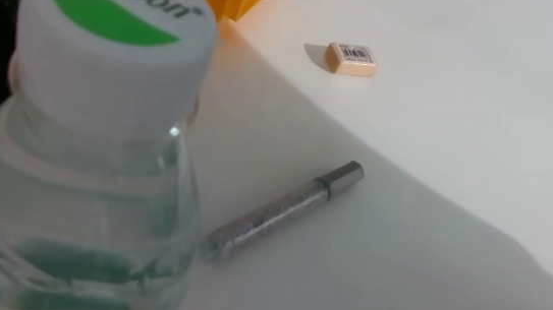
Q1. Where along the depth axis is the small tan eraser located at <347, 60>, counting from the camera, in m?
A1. 0.420 metres

